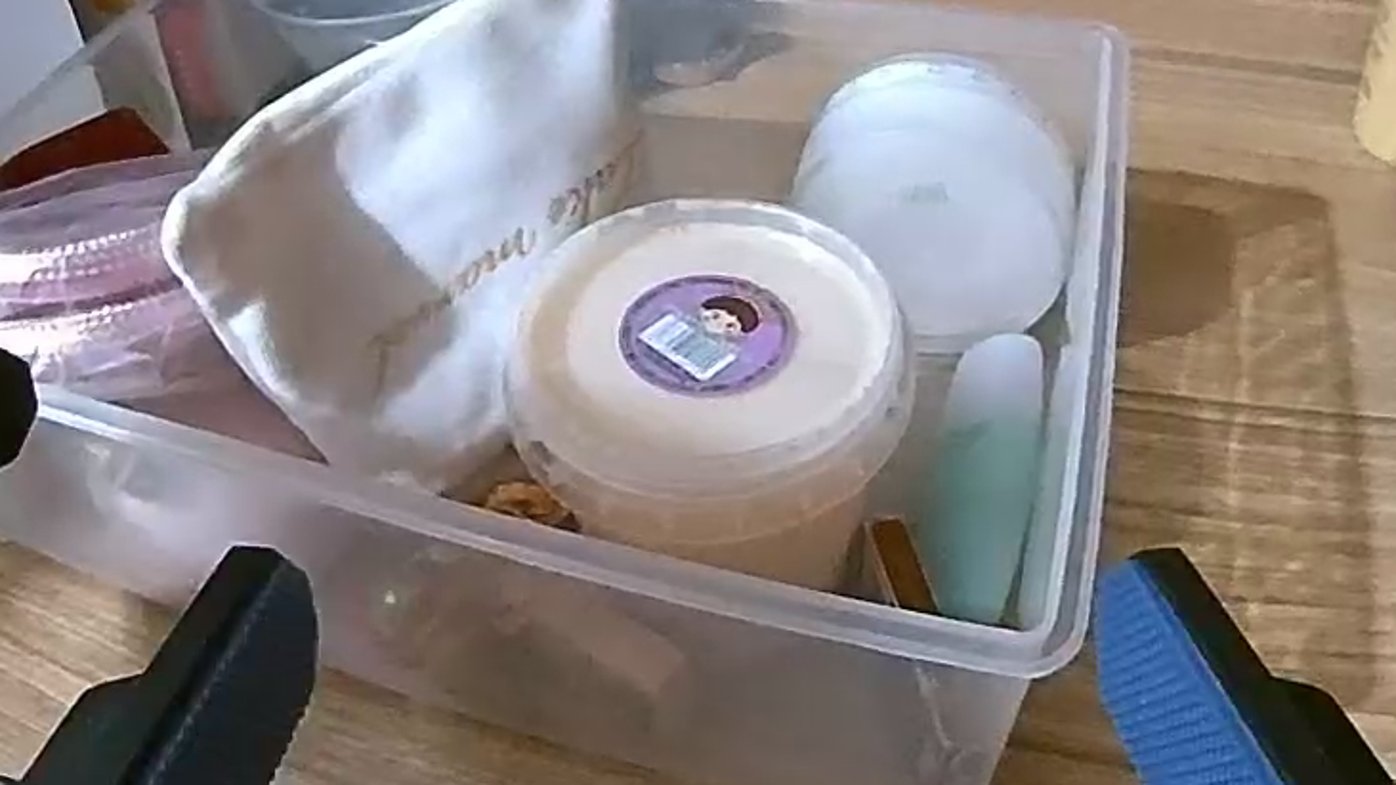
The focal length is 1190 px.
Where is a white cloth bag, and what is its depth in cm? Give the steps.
Location: (361, 239)
Opposite edges: (238, 364), (639, 138)
Apparent span = √((639 - 238)² + (364 - 138)²) = 460 px
Actual span ≈ 8.8 cm
Distance from the camera = focal length × actual span / apparent span = 1190 × 8.8 / 460 = 22.8 cm
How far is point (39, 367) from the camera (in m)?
0.187
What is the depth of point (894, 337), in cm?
19.1
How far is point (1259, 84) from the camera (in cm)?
35.7
